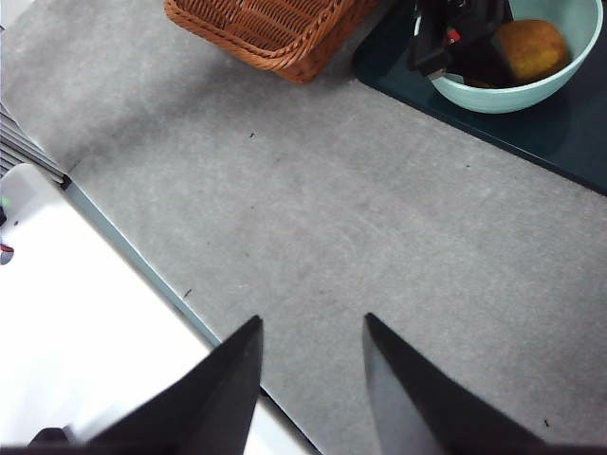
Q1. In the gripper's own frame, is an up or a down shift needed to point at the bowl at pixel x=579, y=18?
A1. up

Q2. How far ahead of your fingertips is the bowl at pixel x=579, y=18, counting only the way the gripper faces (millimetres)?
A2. 218

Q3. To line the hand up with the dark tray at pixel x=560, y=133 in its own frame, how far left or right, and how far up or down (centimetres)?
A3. 17.9 to the right, then 2.3 up

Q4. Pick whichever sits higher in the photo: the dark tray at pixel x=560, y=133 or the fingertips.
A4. the dark tray at pixel x=560, y=133

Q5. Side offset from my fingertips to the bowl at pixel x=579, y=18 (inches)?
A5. 7.2 to the right

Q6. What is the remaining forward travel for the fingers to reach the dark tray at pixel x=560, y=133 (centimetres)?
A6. 21.0

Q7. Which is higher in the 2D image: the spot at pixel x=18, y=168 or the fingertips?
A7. the spot at pixel x=18, y=168

